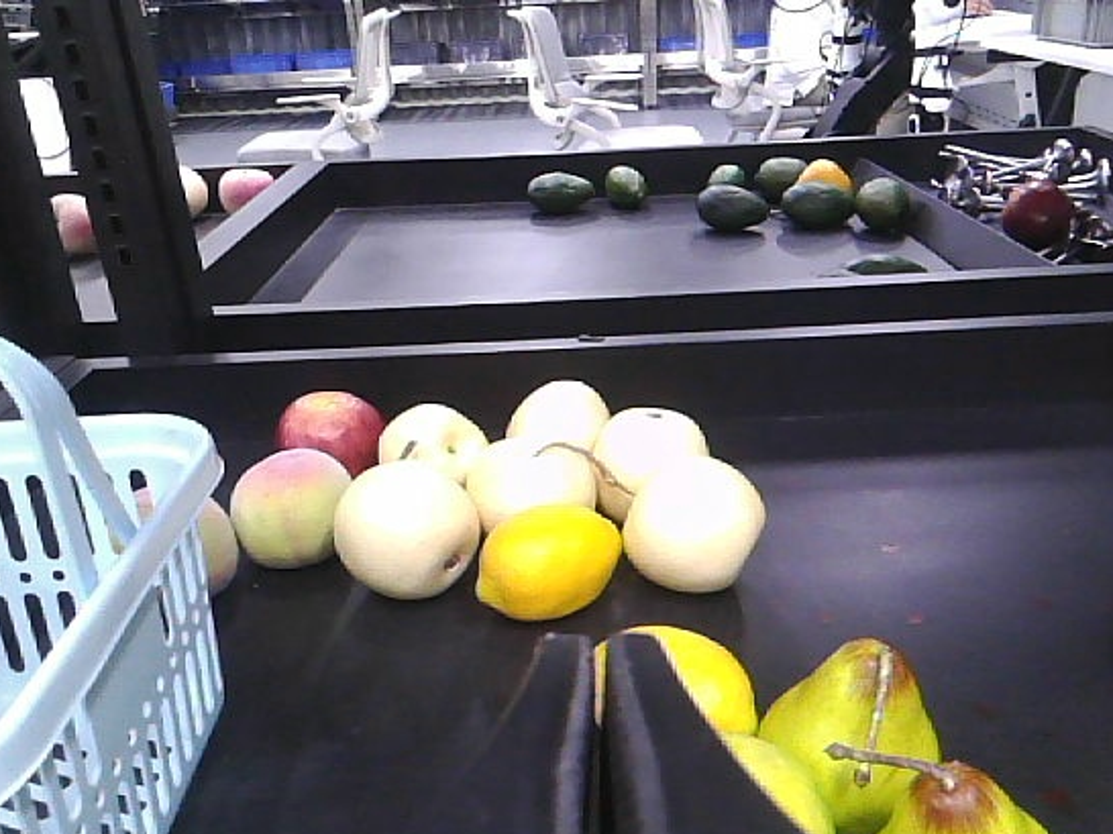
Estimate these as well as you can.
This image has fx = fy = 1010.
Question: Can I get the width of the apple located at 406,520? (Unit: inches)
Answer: about 3.3 inches

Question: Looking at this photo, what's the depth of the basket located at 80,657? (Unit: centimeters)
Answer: about 33.1 centimeters

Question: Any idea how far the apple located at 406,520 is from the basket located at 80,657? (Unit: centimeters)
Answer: about 26.4 centimeters

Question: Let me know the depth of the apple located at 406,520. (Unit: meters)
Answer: about 0.587 meters

